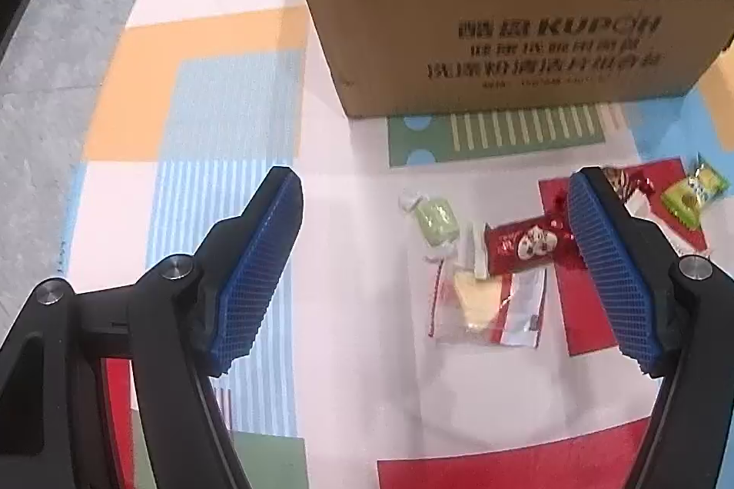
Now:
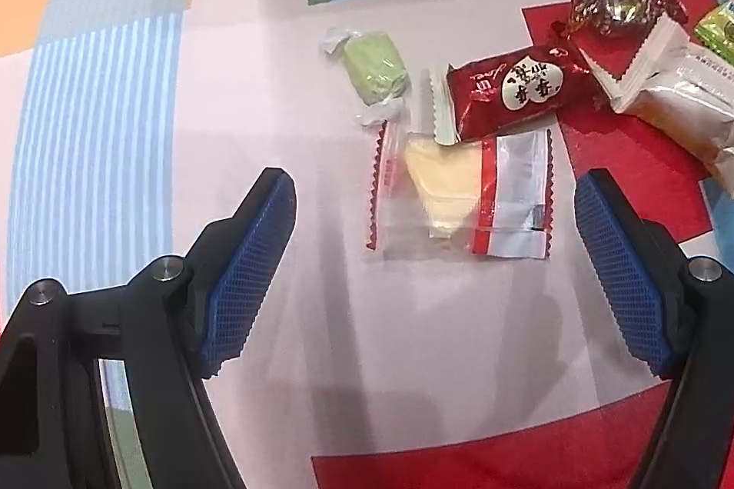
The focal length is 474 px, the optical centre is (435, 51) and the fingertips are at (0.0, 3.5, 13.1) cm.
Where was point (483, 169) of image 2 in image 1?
[502, 293]
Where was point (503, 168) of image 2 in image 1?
[514, 293]
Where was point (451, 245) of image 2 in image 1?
[479, 337]
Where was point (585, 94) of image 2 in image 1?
[571, 250]
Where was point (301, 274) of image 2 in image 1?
[384, 350]
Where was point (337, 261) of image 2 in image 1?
[408, 343]
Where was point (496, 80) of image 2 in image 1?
[514, 241]
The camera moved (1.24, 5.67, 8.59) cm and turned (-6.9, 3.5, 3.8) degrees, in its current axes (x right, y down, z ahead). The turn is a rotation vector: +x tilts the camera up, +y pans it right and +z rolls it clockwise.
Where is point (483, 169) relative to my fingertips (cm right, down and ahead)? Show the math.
Match in image 1: (502, 293)
Lens distortion: too large to triangulate
Estimated depth ≈ 14.4 cm
Right of the camera = (x − centre x) × depth ÷ focal length = (483 − 435) × 14.4 ÷ 474 = 1.5 cm
Down from the camera = (y − centre y) × depth ÷ focal length = (169 − 51) × 14.4 ÷ 474 = 3.6 cm
Offset = (right, down, depth) − fingertips = (1.5, 3.6, 14.4) − (0.0, 3.5, 13.1) = (1.5, 0.1, 1.3) cm
Would closing now pinch that exact spot? maybe
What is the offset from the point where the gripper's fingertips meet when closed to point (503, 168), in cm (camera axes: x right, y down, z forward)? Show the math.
Match in image 1: (514, 293)
Lens distortion: too large to triangulate
Estimated depth ≈ 14.6 cm
Right of the camera = (x − centre x) × depth ÷ focal length = (503 − 435) × 14.6 ÷ 474 = 2.1 cm
Down from the camera = (y − centre y) × depth ÷ focal length = (168 − 51) × 14.6 ÷ 474 = 3.6 cm
Offset = (right, down, depth) − fingertips = (2.1, 3.6, 14.6) − (0.0, 3.5, 13.1) = (2.1, 0.1, 1.5) cm
Would closing now pinch that exact spot? maybe
